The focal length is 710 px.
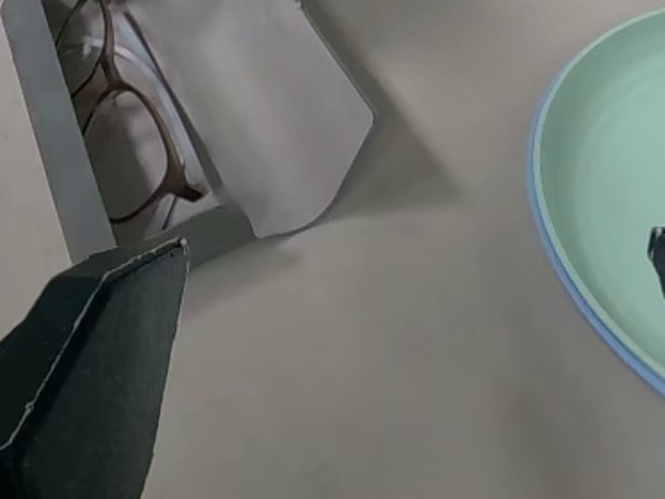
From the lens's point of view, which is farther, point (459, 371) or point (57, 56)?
point (57, 56)

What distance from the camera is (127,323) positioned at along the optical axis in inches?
3.20

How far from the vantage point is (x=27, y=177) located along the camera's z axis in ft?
0.976

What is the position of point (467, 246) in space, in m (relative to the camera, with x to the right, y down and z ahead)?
(0.050, -0.001, 0.260)

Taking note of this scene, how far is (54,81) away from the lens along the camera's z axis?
29.4 centimetres

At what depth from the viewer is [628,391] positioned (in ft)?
0.741

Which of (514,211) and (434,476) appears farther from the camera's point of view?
(514,211)

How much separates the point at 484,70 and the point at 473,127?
0.034 m

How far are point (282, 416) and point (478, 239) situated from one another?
95 mm

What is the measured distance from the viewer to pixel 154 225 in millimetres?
264

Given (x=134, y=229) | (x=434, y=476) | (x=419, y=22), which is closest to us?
(x=434, y=476)

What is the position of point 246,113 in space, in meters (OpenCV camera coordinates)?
(-0.038, -0.060, 0.308)

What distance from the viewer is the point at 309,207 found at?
278 millimetres

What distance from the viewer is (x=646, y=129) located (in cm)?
26.8

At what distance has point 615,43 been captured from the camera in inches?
10.87

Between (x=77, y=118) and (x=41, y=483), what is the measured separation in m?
0.248

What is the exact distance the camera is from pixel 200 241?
0.258m

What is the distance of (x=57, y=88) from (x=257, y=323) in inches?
5.37

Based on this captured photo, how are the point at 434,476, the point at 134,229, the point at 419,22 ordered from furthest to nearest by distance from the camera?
the point at 419,22, the point at 134,229, the point at 434,476

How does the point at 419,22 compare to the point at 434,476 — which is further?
the point at 419,22

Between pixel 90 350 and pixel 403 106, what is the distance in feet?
0.800

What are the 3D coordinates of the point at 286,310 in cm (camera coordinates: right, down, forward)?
(-1.6, 2.1, 25.1)

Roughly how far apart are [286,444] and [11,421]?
171 millimetres
